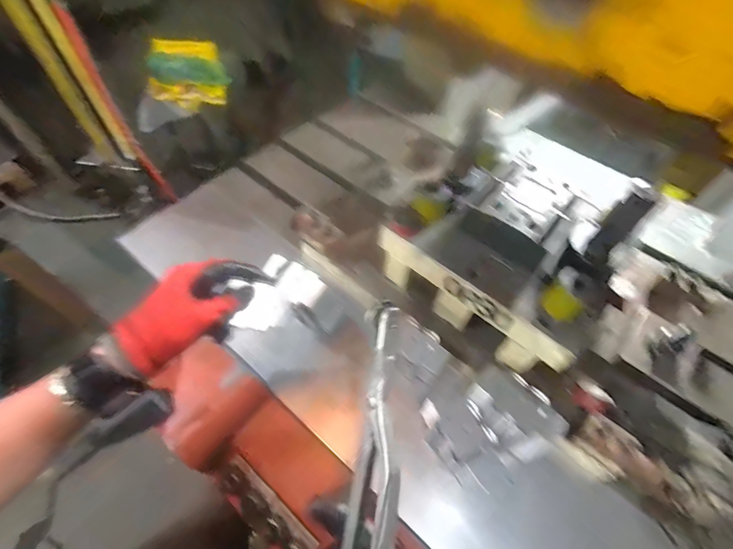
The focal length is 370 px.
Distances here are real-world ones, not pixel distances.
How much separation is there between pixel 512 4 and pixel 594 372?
0.516 meters

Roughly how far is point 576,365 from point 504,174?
28.6cm

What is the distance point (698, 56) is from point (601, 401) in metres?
0.467

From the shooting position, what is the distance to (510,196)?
49.5 centimetres

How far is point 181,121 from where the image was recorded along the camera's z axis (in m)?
1.641

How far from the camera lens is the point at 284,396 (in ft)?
1.642

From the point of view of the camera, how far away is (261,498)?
470 millimetres

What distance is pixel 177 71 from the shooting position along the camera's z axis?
4.997 feet

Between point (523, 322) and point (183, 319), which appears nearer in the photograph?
point (183, 319)

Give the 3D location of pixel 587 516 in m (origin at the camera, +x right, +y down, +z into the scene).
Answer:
(0.277, 0.303, 0.464)

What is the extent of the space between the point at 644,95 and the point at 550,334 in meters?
0.358

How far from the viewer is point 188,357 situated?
0.491 m

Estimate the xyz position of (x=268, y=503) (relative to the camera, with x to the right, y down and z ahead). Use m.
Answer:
(-0.124, 0.288, 0.468)

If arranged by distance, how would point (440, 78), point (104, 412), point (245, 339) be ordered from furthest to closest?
point (440, 78)
point (245, 339)
point (104, 412)

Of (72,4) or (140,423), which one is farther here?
(72,4)

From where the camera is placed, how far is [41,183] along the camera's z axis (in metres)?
1.679

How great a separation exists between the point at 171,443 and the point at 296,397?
15.8 cm

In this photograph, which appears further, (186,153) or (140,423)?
(186,153)

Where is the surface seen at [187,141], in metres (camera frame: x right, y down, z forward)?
(-0.819, -0.610, 1.701)

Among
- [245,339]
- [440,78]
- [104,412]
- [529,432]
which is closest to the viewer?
[104,412]

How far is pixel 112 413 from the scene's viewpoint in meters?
0.334

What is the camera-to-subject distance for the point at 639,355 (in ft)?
1.643

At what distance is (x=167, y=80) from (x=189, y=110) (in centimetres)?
13.0
